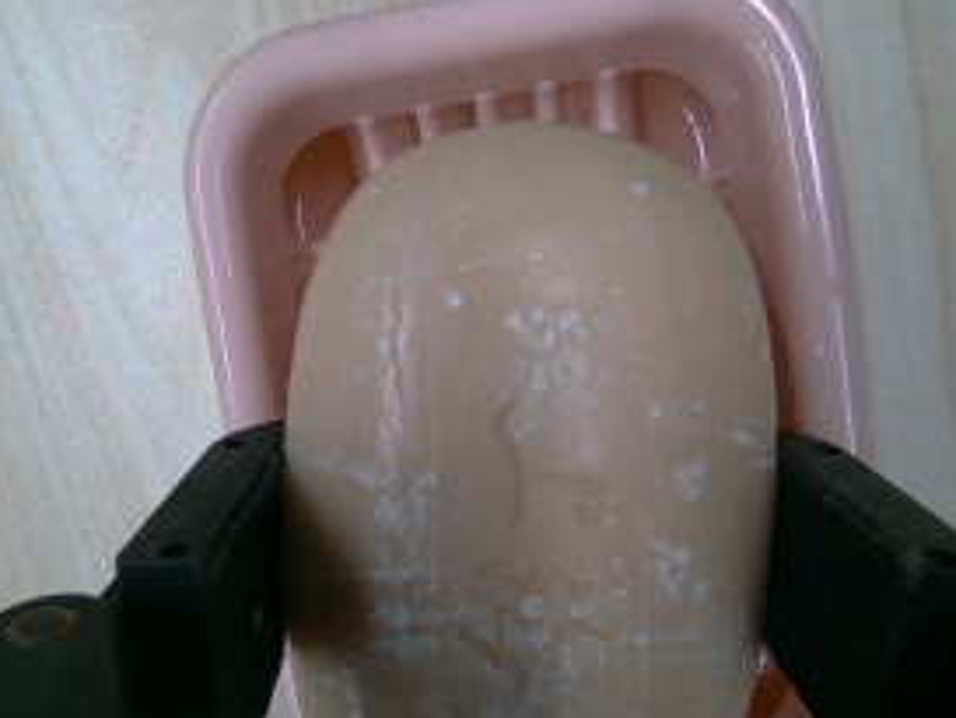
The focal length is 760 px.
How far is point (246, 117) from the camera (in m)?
0.096
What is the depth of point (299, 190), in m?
0.103
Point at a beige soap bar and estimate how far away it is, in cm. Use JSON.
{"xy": [530, 443], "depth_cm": 7.0}
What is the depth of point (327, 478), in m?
0.076
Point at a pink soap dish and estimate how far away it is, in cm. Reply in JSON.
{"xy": [684, 75], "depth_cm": 9.5}
